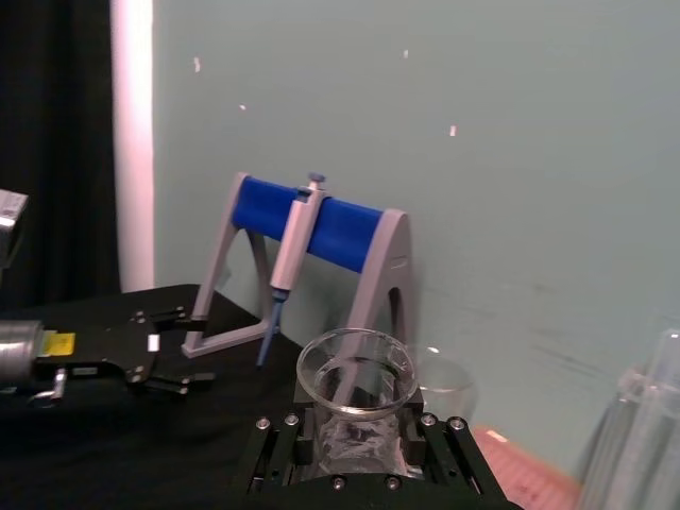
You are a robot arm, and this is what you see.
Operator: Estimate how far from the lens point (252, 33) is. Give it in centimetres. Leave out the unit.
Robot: 70.7
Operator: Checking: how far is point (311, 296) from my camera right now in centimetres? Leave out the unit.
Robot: 67.2
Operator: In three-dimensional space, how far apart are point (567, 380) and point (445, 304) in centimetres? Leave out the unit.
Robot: 14.7
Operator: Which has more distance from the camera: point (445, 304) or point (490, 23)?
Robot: point (445, 304)
